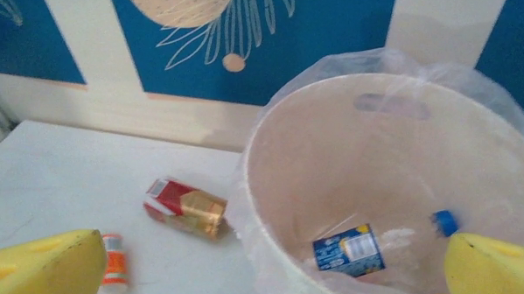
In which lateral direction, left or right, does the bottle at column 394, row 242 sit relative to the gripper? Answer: From what I can see, right.
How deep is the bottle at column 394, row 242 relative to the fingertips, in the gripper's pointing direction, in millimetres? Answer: 239 mm or so.
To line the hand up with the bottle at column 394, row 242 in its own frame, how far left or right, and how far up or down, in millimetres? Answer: It's 148 mm right and 242 mm down.
